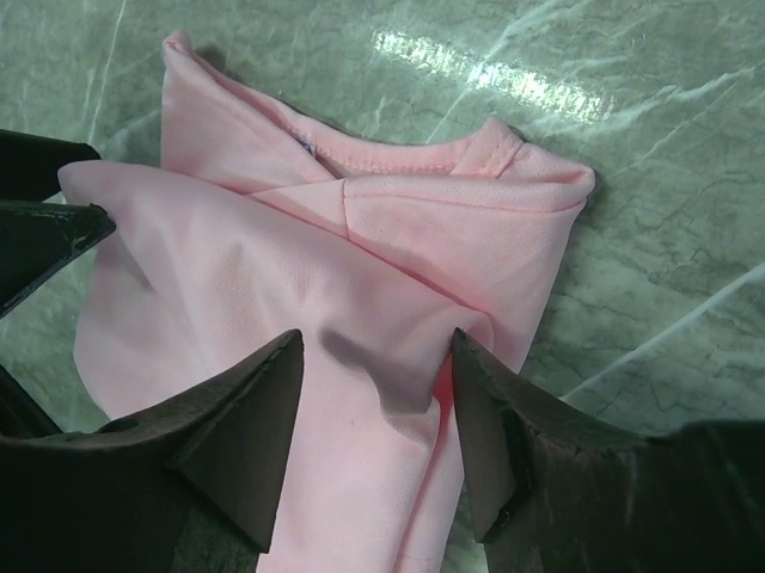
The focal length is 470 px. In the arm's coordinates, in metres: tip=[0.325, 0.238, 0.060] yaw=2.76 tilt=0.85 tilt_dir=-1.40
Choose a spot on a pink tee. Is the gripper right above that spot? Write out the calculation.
Pink tee: pixel (239, 263)
Spot straight below the gripper: (385, 337)
Offset right in the image: about -0.062 m
Offset up in the image: about 0.020 m
Image right, in the arm's axes = (cos(yaw), sin(yaw)) = (cos(2.76), sin(2.76)) = (-0.928, 0.372)
Image up, in the arm's axes = (-sin(yaw), cos(yaw)) = (-0.372, -0.928)
Move = offset right * image right + offset up * image up = -0.062 * (-0.928, 0.372) + 0.020 * (-0.372, -0.928) = (0.050, -0.042) m
Goal = tip + move = (0.325, 0.238) + (0.050, -0.042) = (0.375, 0.196) m
Distance to move = sqrt(0.050^2 + (-0.042)^2) = 0.065 m
Lined up (within 0.02 m)? 0.065 >= 0.02, so no
